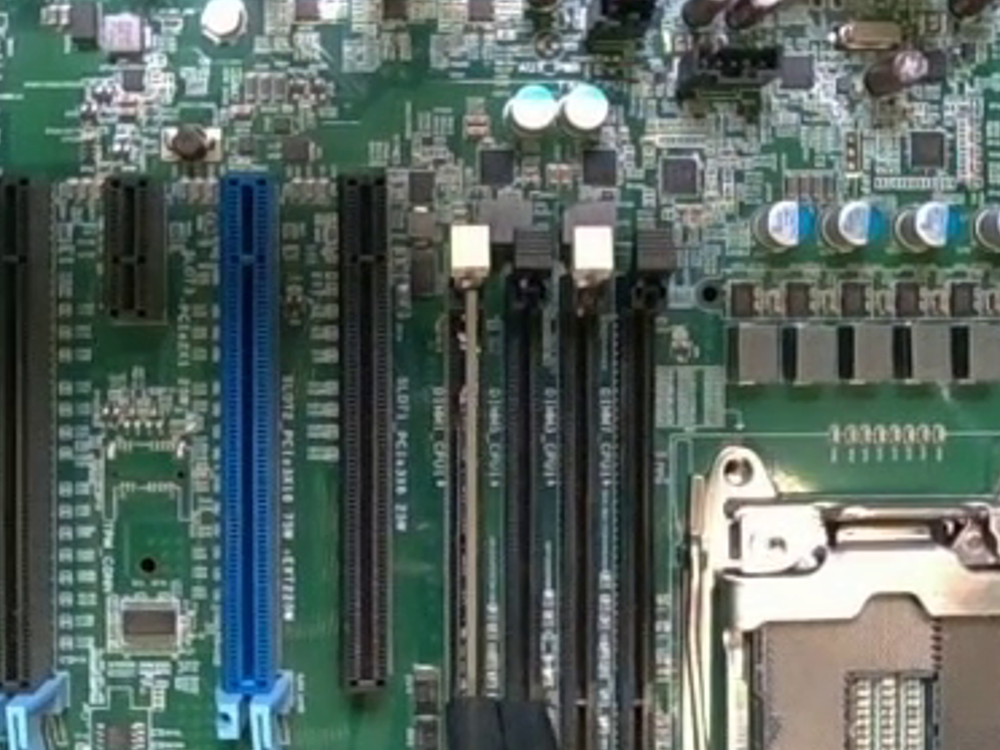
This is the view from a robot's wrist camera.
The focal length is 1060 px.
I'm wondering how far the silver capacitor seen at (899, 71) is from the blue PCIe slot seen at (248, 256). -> About 119 mm.
